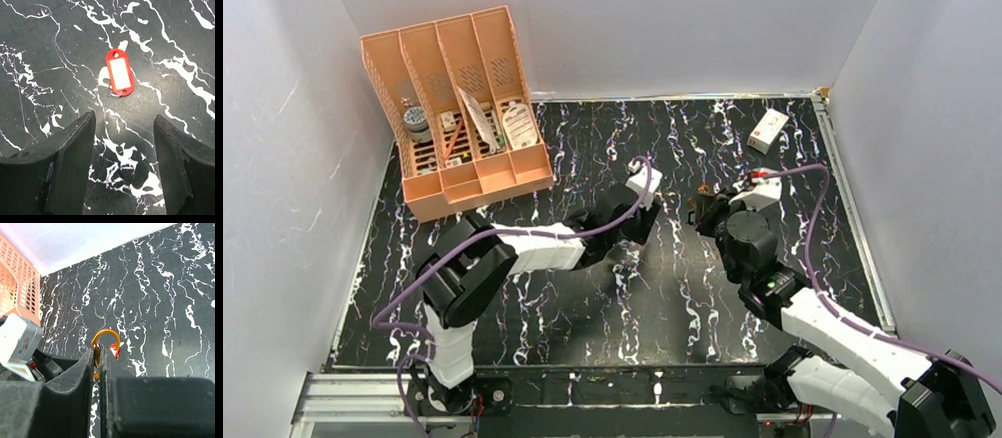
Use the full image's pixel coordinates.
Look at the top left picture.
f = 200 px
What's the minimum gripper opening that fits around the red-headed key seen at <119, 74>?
about 2.1 cm

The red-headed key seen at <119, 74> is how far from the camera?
about 19.8 cm

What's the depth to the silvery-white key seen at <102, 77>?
about 20.2 cm

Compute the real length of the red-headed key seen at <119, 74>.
about 4.9 cm

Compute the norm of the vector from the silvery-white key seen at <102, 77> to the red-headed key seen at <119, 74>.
about 1.7 cm

